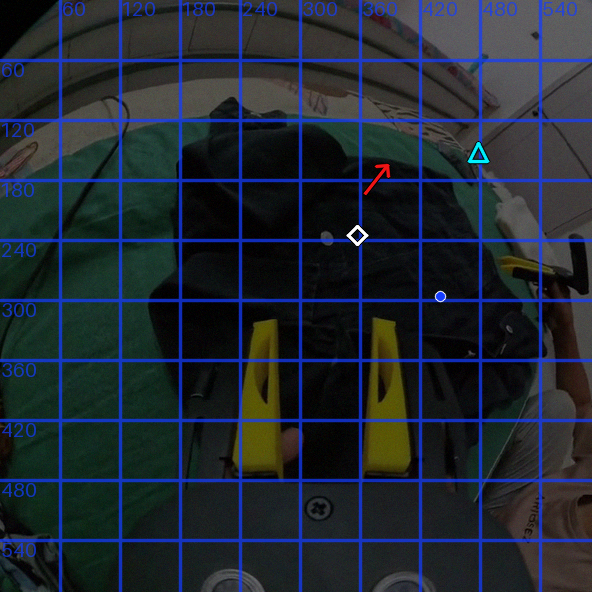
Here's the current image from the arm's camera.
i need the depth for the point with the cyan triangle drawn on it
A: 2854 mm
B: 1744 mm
B
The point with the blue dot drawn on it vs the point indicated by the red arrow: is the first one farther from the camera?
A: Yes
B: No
B
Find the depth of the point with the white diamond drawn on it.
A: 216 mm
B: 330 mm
B
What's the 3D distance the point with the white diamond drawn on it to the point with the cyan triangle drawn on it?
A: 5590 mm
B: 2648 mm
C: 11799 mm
B
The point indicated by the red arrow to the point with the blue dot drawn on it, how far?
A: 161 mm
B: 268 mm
B
